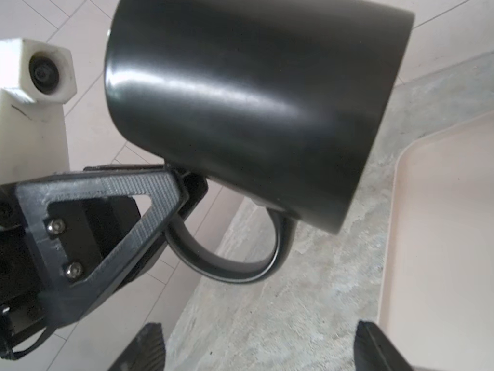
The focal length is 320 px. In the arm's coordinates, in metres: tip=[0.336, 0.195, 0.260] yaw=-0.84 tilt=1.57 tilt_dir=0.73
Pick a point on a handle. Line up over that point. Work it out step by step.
Handle: pixel (192, 258)
Spot straight below the gripper: below the picture
Error right in the picture: about -0.044 m
Error up in the picture: about 0.058 m
Picture right, in the arm's axes = (cos(yaw), sin(yaw)) = (cos(-0.84), sin(-0.84)) = (0.667, -0.745)
Picture up, in the arm's axes = (-sin(yaw), cos(yaw)) = (0.745, 0.667)
Move = error right * picture right + error up * picture up = -0.044 * (0.667, -0.745) + 0.058 * (0.745, 0.667) = (0.014, 0.071) m
New position = tip + move = (0.336, 0.195) + (0.014, 0.071) = (0.350, 0.266) m
Distance to move = sqrt(0.014^2 + 0.071^2) = 0.072 m
Lined up before the move (within 0.02 m)? 0.072 >= 0.02, so no
